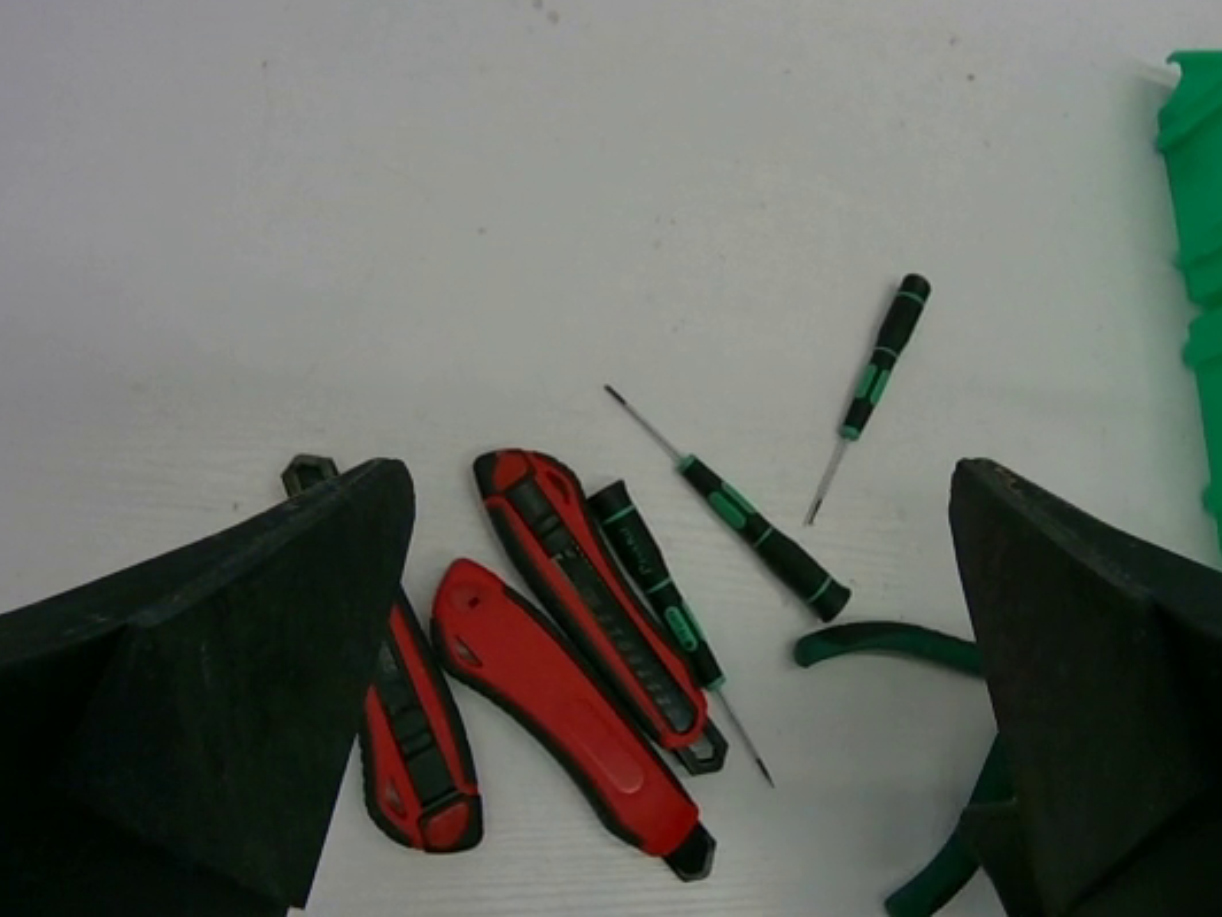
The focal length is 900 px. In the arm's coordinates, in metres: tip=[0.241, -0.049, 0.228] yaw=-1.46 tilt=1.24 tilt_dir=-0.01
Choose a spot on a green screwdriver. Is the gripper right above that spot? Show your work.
Green screwdriver: at (903, 313)
Going straight down, the gripper lands at: (518, 597)
Offset right in the picture: about 0.186 m
Offset up in the picture: about 0.147 m
Picture right, in the arm's axes = (cos(yaw), sin(yaw)) = (cos(-1.46), sin(-1.46)) = (0.111, -0.994)
Picture up, in the arm's axes = (-sin(yaw), cos(yaw)) = (0.994, 0.111)
Move = offset right * picture right + offset up * picture up = 0.186 * (0.111, -0.994) + 0.147 * (0.994, 0.111) = (0.167, -0.169) m
New position = tip + move = (0.241, -0.049) + (0.167, -0.169) = (0.408, -0.218) m
Distance to move = sqrt(0.167^2 + (-0.169)^2) = 0.238 m
Lined up (within 0.02 m)? 0.238 >= 0.02, so no
